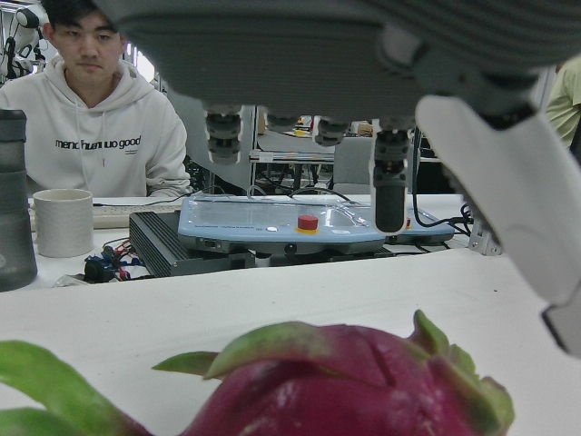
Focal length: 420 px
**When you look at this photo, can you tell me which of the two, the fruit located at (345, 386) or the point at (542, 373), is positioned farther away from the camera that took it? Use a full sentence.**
Measured from the camera, the farther of the fruit located at (345, 386) and the point at (542, 373) is the point at (542, 373).

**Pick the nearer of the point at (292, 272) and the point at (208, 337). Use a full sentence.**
Between the point at (292, 272) and the point at (208, 337), the one that comes first in depth is the point at (208, 337).

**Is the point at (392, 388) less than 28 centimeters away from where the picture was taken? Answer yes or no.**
Yes.

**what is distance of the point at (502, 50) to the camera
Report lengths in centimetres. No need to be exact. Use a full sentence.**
Measured from the camera, the point at (502, 50) is 7 centimeters away.

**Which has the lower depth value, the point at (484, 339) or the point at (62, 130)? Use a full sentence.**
The point at (484, 339) and the point at (62, 130) differ in depth, and the closer of them is the point at (484, 339).

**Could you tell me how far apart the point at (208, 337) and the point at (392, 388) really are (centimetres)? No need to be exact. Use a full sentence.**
The 3D distance between the point at (208, 337) and the point at (392, 388) comes to 23 centimeters.

